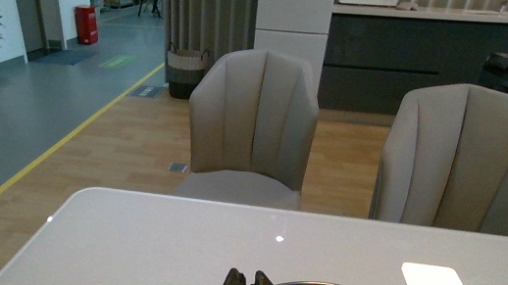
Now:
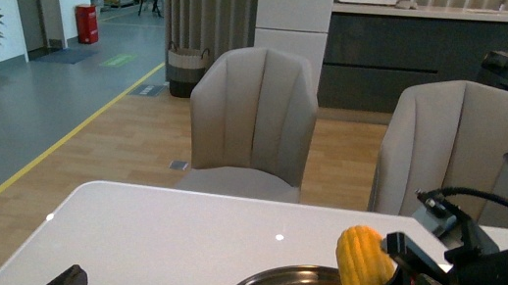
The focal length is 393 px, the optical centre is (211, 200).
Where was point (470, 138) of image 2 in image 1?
[473, 142]
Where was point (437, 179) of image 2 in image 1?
[440, 184]
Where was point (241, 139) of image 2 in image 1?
[241, 142]
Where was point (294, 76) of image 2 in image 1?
[295, 79]
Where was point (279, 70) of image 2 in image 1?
[280, 72]
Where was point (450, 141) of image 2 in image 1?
[453, 145]
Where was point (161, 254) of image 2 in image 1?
[158, 264]
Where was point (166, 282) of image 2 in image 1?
out of view
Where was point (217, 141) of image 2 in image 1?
[216, 144]
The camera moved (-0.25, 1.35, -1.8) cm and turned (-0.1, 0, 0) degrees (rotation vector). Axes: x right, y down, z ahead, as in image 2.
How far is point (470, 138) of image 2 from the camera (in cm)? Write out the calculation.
Match in image 1: (473, 142)
Lens distortion: small
Corrected for the turn = (473, 142) rotated by (0.1, 0, 0) degrees = (473, 141)
Disparity in x = 473 - 470 = 3 px, too small to triangulate
Depth by eye ≈ 111.6 cm
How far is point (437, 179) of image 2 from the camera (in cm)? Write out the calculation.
Match in image 1: (440, 184)
Lens distortion: small
Corrected for the turn = (440, 184) rotated by (0.1, 0, 0) degrees = (440, 183)
Disparity in y = 183 - 179 = 4 px, too small to triangulate
Depth by eye ≈ 115.9 cm
